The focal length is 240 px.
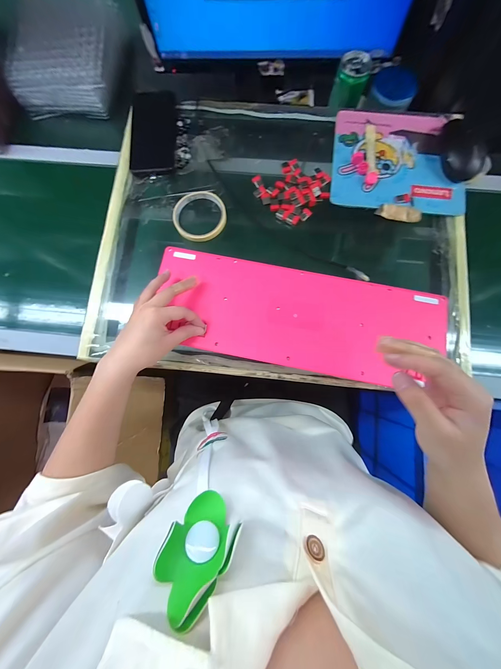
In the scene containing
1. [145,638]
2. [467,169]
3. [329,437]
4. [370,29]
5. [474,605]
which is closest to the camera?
[145,638]

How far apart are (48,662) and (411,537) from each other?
25.1 centimetres

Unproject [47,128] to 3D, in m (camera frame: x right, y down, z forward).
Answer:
(-0.498, -0.504, 0.576)

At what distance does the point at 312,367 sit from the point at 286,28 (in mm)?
648

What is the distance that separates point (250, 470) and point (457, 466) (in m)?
0.17

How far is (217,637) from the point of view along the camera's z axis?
12.1 centimetres

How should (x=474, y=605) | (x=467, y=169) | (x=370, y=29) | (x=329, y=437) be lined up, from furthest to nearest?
(x=370, y=29) > (x=467, y=169) > (x=329, y=437) > (x=474, y=605)

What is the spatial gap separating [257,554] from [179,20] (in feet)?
2.66

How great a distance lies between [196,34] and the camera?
18.21 inches

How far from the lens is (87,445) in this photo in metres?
0.27

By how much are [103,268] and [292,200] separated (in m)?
0.34

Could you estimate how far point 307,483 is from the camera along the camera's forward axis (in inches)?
8.88

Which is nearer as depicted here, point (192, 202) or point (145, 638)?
point (145, 638)

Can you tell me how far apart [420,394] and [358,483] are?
0.363 feet

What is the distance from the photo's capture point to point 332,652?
0.428 feet

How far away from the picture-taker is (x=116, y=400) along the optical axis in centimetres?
28.2

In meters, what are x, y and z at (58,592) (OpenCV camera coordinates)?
(-0.145, 0.195, 0.178)

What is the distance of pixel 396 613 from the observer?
0.15 m

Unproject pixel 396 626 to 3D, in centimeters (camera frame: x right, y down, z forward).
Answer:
(8.9, 17.8, 14.3)

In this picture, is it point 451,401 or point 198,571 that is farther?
point 451,401

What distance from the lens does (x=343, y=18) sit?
16.87 inches

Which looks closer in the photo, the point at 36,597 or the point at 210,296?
the point at 36,597

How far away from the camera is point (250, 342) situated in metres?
0.34
